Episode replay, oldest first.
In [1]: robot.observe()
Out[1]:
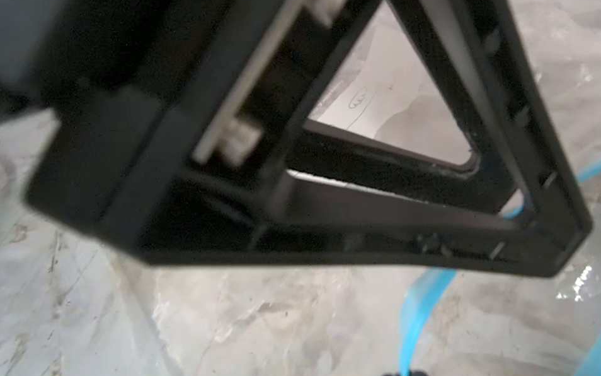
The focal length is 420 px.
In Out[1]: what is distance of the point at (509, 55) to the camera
59 millimetres
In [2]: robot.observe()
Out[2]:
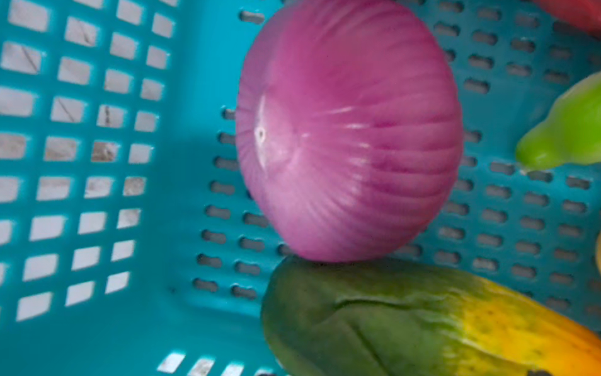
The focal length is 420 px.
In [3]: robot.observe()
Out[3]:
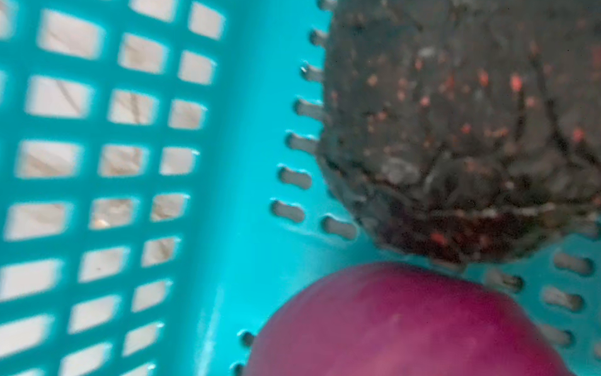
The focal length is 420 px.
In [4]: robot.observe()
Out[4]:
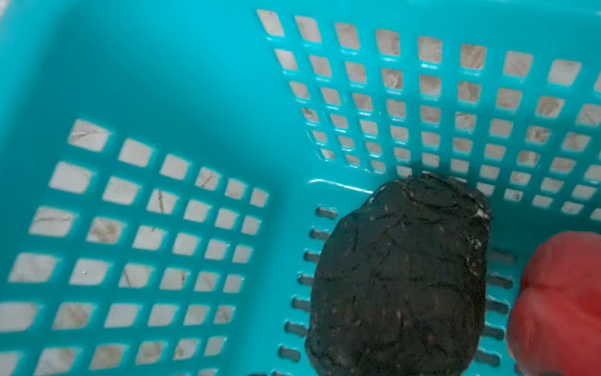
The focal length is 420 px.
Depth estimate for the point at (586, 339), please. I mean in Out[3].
95 millimetres
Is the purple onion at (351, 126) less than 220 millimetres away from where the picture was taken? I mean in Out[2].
Yes
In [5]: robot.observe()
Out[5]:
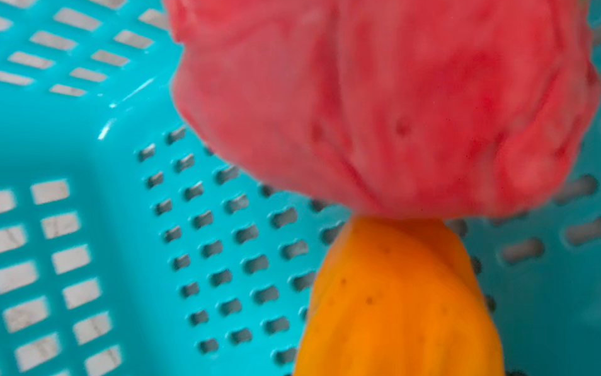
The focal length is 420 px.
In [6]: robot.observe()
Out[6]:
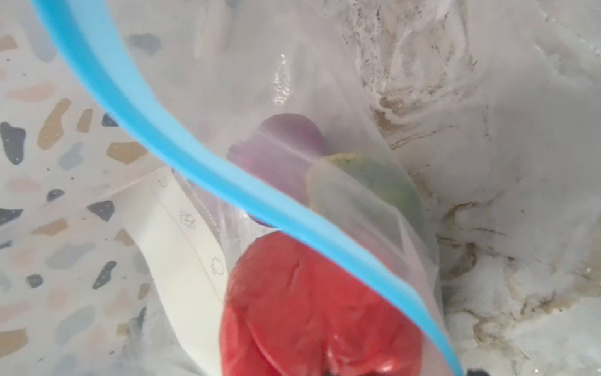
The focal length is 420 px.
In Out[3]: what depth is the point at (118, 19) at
88 millimetres
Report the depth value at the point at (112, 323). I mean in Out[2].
174 millimetres
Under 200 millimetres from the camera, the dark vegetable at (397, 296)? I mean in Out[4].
Yes
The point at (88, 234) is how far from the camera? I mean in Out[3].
100 millimetres
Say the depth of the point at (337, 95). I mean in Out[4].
133 millimetres
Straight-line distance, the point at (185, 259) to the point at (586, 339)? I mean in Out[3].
105 millimetres
